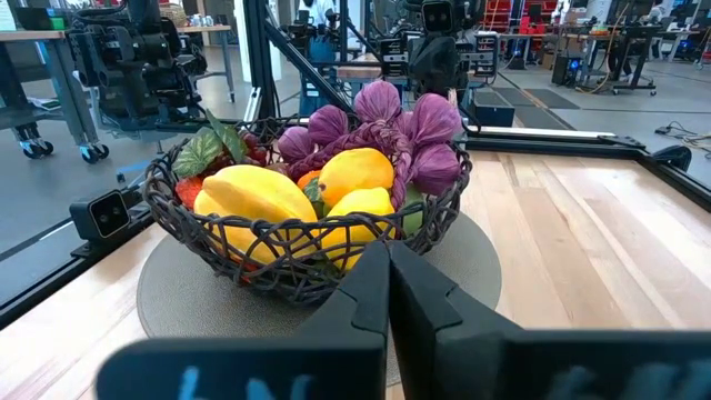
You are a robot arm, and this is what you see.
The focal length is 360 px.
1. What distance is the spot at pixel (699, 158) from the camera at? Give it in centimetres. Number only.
307
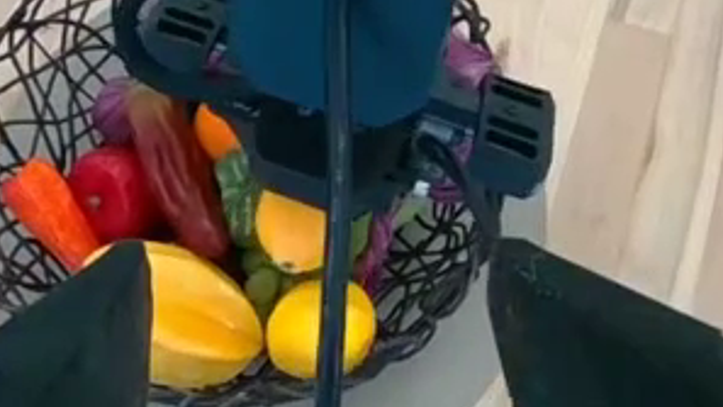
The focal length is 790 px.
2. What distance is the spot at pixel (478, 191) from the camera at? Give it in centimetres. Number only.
35
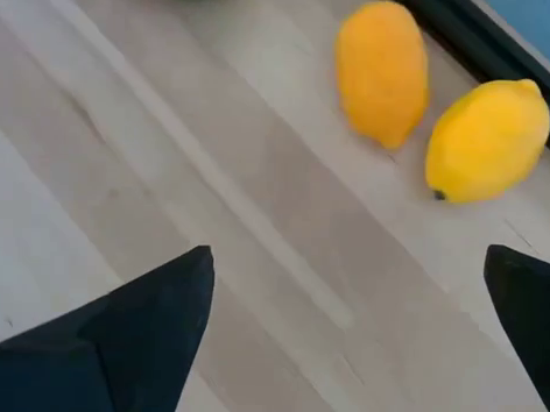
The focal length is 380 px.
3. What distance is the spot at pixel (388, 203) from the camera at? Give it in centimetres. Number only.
22
